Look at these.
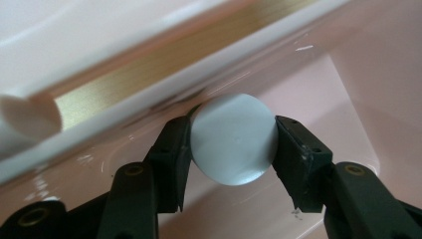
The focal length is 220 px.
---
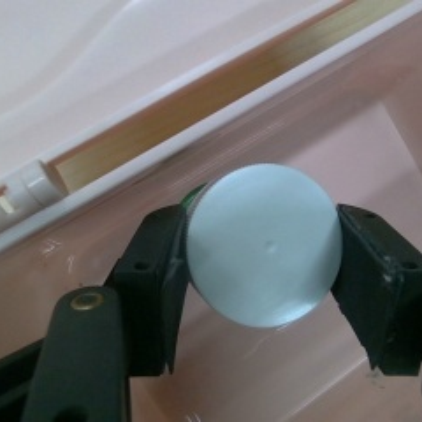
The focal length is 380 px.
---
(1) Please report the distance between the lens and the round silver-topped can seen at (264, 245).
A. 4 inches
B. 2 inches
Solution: A. 4 inches
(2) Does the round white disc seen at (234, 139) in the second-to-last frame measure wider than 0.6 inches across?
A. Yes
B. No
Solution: A. Yes
